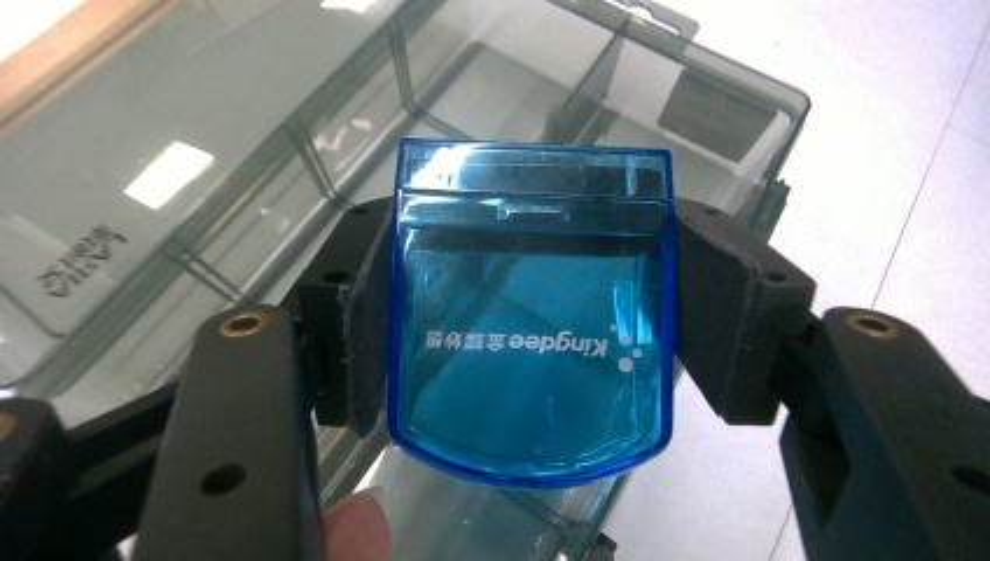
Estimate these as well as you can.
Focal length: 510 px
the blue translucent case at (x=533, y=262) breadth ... 47 millimeters
